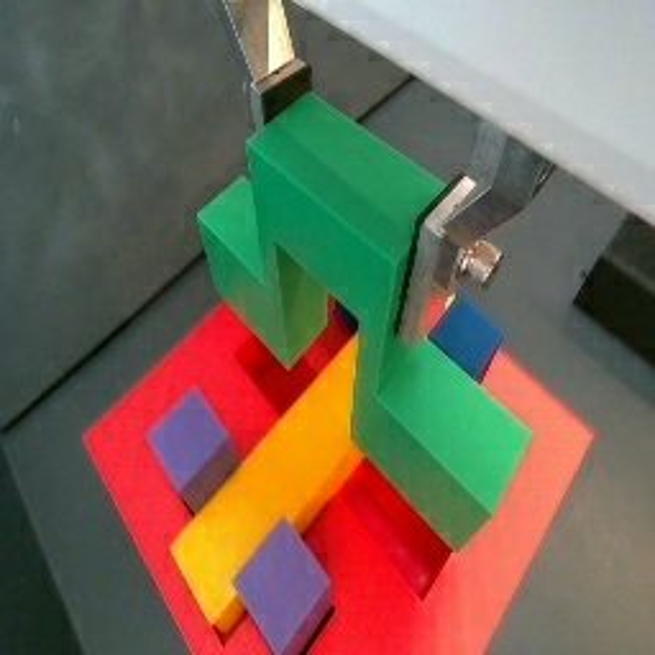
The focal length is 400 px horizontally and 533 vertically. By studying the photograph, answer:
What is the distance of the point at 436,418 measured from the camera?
157 millimetres

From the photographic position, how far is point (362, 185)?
13.0cm

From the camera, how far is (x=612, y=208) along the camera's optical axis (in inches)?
15.79

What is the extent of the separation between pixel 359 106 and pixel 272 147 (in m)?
0.365

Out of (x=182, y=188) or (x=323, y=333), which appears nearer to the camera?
(x=323, y=333)

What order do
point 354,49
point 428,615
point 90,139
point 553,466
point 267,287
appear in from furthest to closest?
point 354,49 → point 90,139 → point 553,466 → point 428,615 → point 267,287

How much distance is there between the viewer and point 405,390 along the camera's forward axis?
0.534 feet

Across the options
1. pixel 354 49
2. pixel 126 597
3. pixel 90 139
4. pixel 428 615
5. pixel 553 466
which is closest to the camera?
pixel 428 615

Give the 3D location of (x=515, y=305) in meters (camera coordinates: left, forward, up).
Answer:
(-0.174, 0.354, 0.016)

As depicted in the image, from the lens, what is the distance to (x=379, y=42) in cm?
7.6

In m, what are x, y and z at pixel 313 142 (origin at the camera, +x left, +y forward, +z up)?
(0.002, 0.140, 0.049)

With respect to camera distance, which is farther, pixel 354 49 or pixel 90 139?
pixel 354 49

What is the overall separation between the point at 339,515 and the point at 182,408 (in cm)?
9.9

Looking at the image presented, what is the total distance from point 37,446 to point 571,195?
1.717ft

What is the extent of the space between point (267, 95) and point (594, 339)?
0.326 m

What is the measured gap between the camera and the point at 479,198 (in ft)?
0.324

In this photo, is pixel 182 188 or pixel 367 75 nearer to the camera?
pixel 182 188

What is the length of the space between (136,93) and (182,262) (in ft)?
0.381

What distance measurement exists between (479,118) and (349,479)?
375 millimetres

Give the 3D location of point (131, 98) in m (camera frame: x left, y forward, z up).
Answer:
(0.164, 0.347, 0.152)

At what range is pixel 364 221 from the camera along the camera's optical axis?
4.81 inches

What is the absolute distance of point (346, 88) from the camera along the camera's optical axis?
0.456 metres

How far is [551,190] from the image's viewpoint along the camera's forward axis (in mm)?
415
